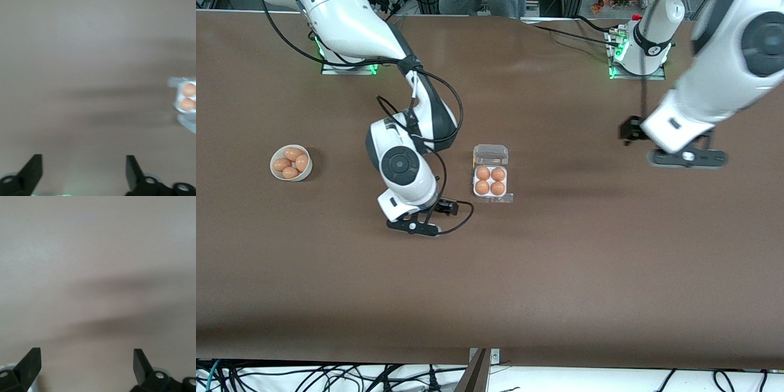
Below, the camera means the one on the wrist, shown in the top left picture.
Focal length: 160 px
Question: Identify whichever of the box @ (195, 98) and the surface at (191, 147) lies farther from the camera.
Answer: The surface at (191, 147), it's more distant.

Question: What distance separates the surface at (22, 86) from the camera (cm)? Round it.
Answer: Depth: 50cm.

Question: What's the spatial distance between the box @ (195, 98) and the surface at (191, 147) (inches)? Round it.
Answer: 8in or so.

